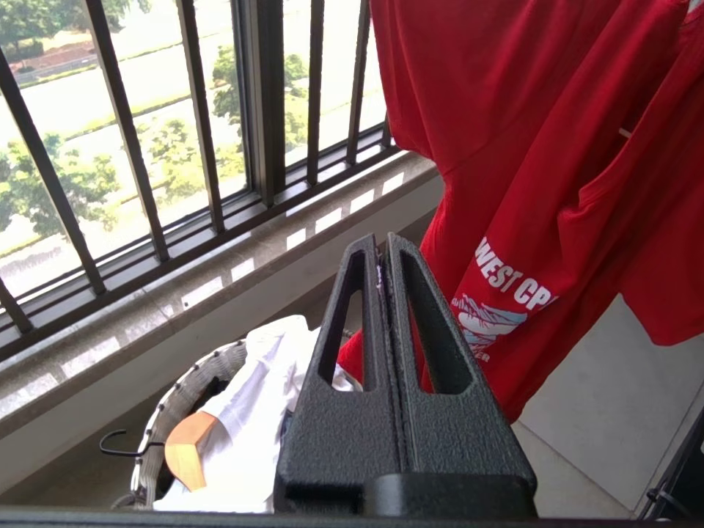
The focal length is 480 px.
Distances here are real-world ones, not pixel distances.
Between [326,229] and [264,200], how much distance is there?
0.170 metres

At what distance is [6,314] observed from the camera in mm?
769

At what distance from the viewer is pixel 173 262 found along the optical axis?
921 millimetres

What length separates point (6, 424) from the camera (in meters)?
0.724

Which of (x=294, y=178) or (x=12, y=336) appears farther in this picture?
(x=294, y=178)

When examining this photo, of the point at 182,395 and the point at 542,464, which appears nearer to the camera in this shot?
the point at 182,395

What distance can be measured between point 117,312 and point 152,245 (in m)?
0.144

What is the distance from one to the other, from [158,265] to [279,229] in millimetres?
300

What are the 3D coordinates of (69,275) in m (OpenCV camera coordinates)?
(-0.499, 0.020, 0.829)

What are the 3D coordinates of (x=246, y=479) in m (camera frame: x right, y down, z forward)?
(-0.149, 0.306, 0.668)

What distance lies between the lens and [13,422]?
73.1 cm

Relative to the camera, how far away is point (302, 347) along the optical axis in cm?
78.7

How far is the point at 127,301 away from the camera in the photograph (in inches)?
35.36

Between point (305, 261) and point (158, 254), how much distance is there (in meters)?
0.350

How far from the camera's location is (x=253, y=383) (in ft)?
2.482

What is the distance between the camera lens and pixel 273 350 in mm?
786

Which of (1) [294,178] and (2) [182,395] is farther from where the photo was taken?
(1) [294,178]
